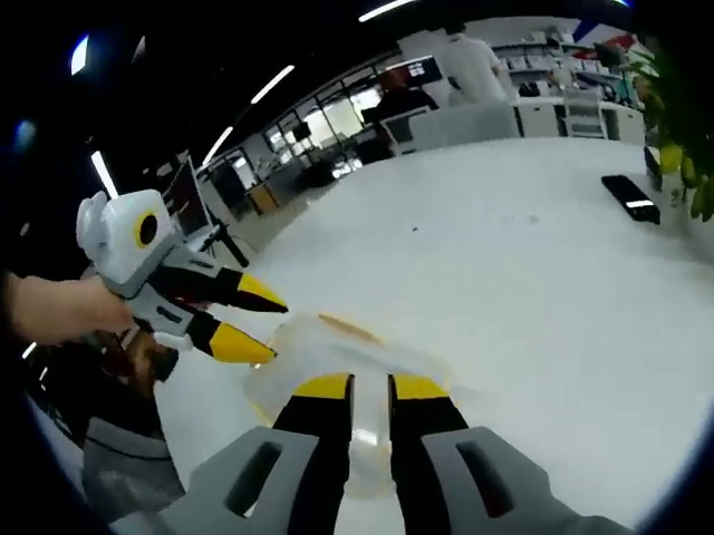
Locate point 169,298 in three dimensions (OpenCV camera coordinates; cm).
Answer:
(-15.7, 2.1, 13.8)

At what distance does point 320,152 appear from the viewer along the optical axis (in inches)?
188.50

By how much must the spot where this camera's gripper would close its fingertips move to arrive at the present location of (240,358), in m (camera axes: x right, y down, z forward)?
(-0.101, 0.006, 0.015)

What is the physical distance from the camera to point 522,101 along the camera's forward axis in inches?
64.03

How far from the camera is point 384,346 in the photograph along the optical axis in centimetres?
25.2

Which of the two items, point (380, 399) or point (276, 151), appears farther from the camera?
point (276, 151)

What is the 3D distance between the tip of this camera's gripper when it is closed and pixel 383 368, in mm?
113

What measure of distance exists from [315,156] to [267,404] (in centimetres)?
549.4

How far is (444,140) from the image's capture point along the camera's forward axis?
2.691ft

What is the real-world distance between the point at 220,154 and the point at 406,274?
20.515 feet

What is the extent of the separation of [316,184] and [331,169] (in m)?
0.470

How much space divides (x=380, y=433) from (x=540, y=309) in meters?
0.200

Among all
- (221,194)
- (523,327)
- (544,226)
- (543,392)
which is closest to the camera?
(543,392)

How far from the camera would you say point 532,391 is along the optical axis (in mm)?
144

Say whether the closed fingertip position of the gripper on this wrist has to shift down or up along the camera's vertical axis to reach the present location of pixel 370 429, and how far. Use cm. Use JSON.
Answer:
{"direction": "down", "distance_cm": 9.0}

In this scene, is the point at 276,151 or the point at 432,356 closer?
the point at 432,356

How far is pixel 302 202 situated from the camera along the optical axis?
434.7 centimetres

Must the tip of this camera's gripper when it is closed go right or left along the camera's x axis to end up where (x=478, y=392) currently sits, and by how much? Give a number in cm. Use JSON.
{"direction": "right", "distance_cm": 8.5}

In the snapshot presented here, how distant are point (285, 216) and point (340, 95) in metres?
3.245

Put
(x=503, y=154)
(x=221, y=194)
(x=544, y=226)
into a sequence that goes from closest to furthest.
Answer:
(x=544, y=226) < (x=503, y=154) < (x=221, y=194)

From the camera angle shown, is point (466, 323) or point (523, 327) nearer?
point (523, 327)

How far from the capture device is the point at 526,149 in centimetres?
52.1

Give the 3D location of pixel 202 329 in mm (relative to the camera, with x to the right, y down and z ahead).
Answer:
(-119, 42, 138)

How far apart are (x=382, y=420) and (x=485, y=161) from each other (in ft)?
2.146

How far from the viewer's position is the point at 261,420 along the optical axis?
22.5 cm

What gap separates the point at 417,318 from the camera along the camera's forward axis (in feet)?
0.866

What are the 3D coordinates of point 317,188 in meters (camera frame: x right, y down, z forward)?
(-1.037, -1.738, 4.701)
